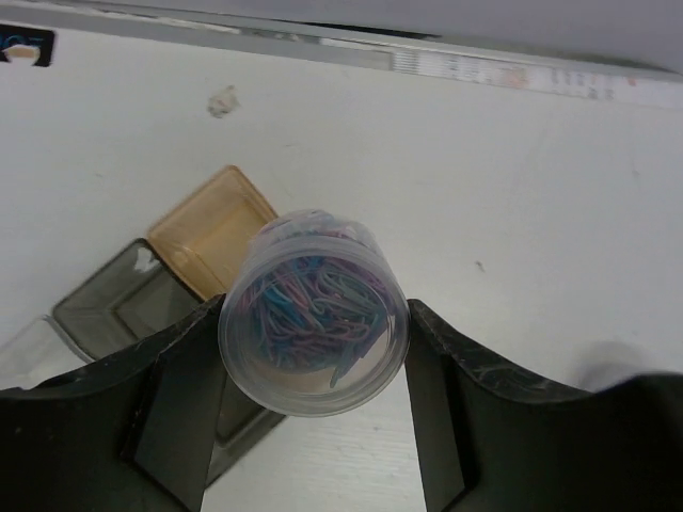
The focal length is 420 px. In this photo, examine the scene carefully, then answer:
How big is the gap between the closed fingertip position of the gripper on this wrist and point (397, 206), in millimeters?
236

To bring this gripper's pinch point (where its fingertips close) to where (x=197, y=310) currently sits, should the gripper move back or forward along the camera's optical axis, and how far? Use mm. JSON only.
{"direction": "back", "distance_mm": 22}

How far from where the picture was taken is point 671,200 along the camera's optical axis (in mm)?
383

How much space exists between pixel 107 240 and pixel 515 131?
373 mm

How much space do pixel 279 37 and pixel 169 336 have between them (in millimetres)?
358

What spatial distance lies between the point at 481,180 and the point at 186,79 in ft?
0.914

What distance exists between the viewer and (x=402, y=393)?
1.152 feet

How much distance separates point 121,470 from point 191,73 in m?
0.372

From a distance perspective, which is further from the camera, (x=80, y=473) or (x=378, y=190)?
(x=378, y=190)

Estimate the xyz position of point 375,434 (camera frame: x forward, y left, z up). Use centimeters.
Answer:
(34.6, -3.4, -14.5)

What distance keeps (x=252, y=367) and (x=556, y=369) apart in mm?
319

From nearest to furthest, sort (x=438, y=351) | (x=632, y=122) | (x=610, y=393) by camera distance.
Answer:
(x=610, y=393) → (x=438, y=351) → (x=632, y=122)

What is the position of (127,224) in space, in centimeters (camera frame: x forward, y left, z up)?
(35.2, 17.4, 3.0)

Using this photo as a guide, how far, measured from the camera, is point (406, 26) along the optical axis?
37.9 centimetres

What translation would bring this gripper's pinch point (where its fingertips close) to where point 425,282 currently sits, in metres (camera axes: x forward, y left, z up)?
(0.212, -0.084, -0.002)

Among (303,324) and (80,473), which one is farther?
(303,324)

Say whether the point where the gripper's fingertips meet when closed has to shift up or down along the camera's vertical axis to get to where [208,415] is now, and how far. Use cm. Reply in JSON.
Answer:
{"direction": "down", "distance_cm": 2.8}

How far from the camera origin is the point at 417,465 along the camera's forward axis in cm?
34.5

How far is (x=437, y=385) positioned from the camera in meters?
0.098

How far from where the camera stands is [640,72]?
15.80 inches

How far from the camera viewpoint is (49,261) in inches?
13.59

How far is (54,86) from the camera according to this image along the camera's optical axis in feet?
1.188

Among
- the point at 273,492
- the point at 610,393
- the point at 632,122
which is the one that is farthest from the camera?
the point at 632,122

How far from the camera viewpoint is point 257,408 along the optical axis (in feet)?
1.119

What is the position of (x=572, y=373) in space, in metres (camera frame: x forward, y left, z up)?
(0.360, -0.207, -0.099)

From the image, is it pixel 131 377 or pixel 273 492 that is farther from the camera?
pixel 273 492

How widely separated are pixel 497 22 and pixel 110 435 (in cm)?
41.6
